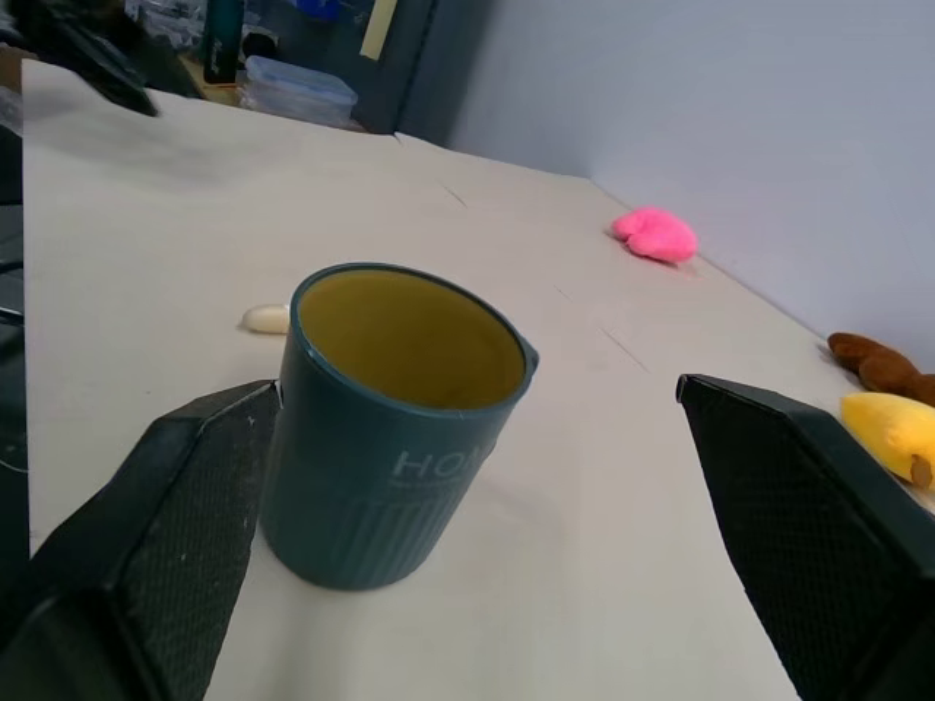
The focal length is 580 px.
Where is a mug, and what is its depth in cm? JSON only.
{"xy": [401, 446], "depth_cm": 15.6}
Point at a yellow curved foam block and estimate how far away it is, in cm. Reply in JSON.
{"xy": [894, 427], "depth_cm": 40.7}
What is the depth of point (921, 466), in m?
0.39
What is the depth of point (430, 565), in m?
0.22
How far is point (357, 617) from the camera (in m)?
0.20
